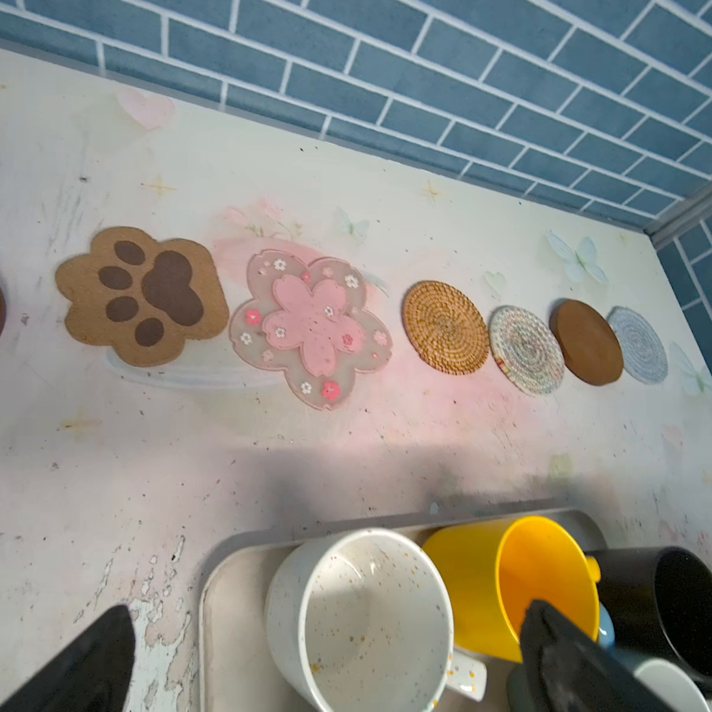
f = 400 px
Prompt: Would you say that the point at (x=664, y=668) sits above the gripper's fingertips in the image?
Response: No.

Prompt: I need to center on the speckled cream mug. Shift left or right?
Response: From what I can see, right.

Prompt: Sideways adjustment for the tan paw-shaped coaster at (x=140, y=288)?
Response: Around 151 mm to the left.

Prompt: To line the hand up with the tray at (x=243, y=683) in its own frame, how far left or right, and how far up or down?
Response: Shift 54 mm to the left and 189 mm down.

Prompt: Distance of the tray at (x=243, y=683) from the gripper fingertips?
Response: The tray is 212 mm away.

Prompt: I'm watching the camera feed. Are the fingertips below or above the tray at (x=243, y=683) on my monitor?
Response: The fingertips appear above the tray at (x=243, y=683) in the shot.

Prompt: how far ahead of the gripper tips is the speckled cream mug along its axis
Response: About 125 mm along the axis.

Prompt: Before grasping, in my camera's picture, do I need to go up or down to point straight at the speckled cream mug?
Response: Down, in its own frame.

